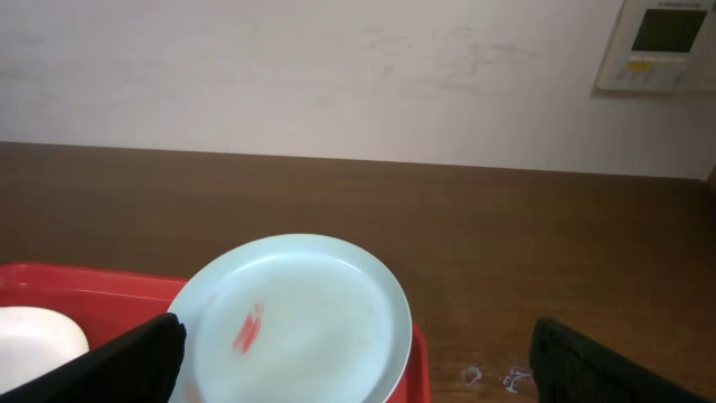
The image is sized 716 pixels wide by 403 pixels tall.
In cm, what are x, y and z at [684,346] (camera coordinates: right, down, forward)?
(28.9, 12.8, 31.6)

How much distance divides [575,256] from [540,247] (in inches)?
1.48

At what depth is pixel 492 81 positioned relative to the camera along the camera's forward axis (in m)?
0.554

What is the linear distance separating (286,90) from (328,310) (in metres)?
0.394

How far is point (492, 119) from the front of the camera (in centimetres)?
58.2

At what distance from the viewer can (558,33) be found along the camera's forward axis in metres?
0.515

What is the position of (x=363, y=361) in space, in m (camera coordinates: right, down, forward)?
(0.006, 0.118, 0.266)

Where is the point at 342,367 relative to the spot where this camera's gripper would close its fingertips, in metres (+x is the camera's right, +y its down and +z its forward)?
(-0.008, 0.087, 0.168)

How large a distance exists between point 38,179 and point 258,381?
0.508m

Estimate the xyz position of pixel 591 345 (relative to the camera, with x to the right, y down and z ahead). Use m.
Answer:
(0.049, 0.030, 0.075)

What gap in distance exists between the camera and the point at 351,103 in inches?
22.92

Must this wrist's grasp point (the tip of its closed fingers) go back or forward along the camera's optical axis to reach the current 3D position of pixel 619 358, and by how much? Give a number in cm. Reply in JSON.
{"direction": "back", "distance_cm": 2.6}

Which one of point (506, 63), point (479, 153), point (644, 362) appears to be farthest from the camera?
point (479, 153)

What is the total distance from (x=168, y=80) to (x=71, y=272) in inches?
14.11

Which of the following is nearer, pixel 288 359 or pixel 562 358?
pixel 562 358

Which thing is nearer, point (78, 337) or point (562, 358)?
point (562, 358)

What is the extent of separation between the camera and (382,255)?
1.316ft

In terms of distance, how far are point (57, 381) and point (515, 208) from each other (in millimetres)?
522

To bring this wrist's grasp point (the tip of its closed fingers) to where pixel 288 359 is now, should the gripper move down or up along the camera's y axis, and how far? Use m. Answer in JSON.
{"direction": "down", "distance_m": 0.083}

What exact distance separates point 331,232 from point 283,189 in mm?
125

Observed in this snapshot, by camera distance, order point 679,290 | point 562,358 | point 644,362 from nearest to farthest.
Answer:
point 562,358
point 644,362
point 679,290

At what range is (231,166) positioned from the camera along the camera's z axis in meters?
0.589

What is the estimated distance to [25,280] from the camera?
0.335m

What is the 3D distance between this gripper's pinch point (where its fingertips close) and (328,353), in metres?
0.195

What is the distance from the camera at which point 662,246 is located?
441 millimetres

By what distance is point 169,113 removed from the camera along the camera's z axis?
1.990 ft

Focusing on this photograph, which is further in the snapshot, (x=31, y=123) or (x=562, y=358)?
(x=31, y=123)
